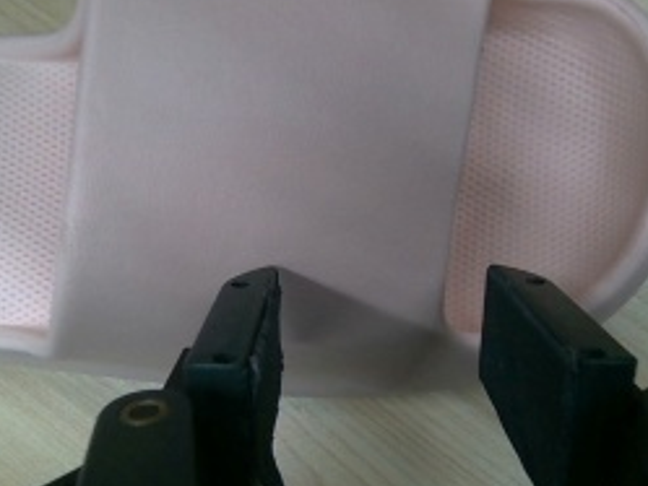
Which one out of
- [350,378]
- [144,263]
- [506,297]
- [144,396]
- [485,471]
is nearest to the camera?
[144,396]

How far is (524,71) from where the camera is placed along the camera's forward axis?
14.4 cm

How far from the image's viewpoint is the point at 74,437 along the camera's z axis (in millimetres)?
168

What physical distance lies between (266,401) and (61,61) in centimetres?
11.4

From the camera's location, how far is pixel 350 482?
6.37 inches

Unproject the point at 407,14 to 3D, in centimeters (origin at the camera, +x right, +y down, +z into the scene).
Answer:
(1.6, -4.5, 11.3)

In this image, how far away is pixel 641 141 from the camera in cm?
12.9

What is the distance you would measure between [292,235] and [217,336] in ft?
0.13

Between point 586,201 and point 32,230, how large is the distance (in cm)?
13.8

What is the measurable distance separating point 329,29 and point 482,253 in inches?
2.58

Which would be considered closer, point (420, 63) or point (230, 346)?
point (230, 346)

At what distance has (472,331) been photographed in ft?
0.38

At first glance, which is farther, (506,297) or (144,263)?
(144,263)

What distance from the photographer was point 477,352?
11.4 cm

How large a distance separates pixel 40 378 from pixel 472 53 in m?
0.15

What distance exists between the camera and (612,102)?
135mm

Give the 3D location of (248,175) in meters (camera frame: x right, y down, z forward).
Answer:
(-0.015, -0.013, 0.111)

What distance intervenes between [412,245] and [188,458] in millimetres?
68

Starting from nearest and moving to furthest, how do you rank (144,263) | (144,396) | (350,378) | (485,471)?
1. (144,396)
2. (144,263)
3. (350,378)
4. (485,471)

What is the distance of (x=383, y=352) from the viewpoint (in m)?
0.13

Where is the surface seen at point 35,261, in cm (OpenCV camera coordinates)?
(-7.4, 0.5, 14.5)

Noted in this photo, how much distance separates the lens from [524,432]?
8.4 cm
